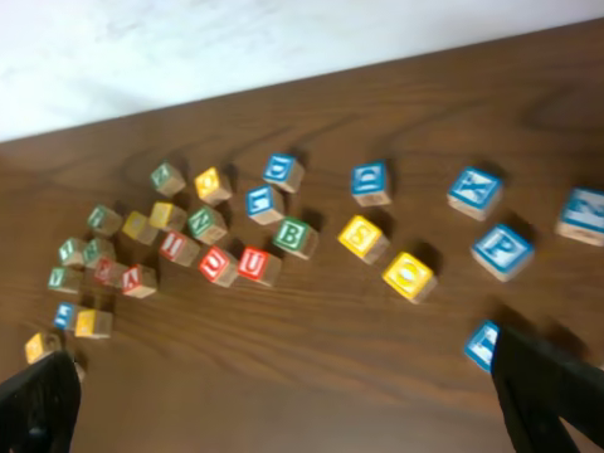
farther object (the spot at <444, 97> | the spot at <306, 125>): the spot at <306, 125>
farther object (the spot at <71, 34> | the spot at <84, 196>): the spot at <84, 196>
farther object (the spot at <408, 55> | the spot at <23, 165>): the spot at <23, 165>
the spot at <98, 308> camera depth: 0.531 metres
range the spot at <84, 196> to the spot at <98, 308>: 0.196 metres
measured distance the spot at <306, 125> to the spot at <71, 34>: 0.307 metres
